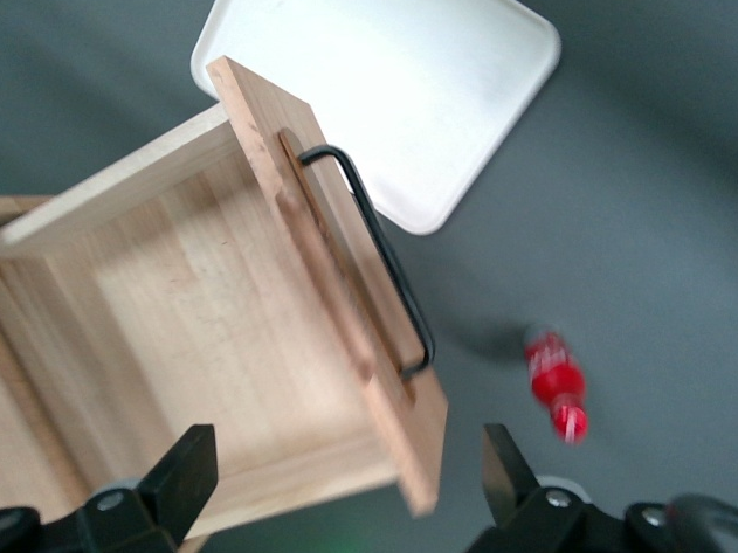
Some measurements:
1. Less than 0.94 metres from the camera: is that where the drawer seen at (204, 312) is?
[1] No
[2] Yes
2
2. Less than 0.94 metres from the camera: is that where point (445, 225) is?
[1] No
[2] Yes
2
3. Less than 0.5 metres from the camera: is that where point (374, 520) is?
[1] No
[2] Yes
1
